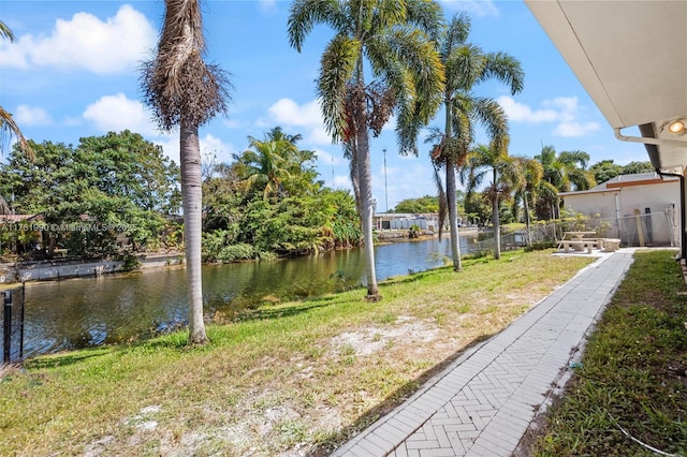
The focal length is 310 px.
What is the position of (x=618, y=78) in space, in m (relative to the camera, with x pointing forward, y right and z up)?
(2.80, 2.47, 1.35)

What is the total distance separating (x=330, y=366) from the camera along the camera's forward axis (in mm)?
4047

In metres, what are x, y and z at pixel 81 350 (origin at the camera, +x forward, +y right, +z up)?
(7.36, -6.19, -2.87)

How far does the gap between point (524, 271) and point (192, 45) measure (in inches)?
412

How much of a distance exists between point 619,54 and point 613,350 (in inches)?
126

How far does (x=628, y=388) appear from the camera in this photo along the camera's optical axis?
286 centimetres

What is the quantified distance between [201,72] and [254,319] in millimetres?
5830

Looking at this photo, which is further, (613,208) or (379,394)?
(613,208)

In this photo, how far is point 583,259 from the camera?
11.2m

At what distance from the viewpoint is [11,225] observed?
1928cm

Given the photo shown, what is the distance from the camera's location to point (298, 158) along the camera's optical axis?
31.2m

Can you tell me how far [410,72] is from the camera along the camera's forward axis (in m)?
8.70

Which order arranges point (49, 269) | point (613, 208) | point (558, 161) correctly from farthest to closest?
1. point (558, 161)
2. point (49, 269)
3. point (613, 208)

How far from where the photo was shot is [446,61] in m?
12.2

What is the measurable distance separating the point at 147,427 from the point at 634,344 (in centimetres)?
542

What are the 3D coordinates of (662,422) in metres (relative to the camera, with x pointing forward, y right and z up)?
(2.38, 2.43, -1.48)

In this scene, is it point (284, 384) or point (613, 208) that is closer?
point (284, 384)

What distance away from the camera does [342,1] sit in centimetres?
849

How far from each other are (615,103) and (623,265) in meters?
8.52

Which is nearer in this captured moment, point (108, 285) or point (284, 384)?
point (284, 384)

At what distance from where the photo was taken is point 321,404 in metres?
3.11

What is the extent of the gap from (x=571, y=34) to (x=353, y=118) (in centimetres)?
673

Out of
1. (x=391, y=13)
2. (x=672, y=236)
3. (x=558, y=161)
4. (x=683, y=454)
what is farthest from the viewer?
(x=558, y=161)
